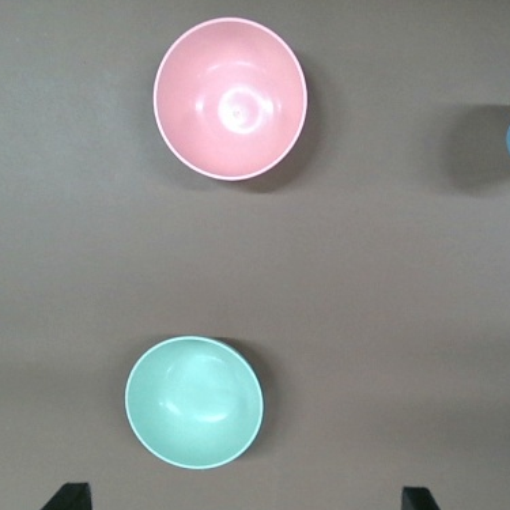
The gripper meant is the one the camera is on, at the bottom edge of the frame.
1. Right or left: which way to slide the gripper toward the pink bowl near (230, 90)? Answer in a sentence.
To reach the pink bowl near (230, 90), the hand has to go left.
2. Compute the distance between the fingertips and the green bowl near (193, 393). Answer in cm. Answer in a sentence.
Measured from the fingertips, the green bowl near (193, 393) is 40.6 cm away.
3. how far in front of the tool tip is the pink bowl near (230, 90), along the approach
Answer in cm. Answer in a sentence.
Only counting the approach direction, the pink bowl near (230, 90) is forward of the fingertip plane by 35.6 cm.
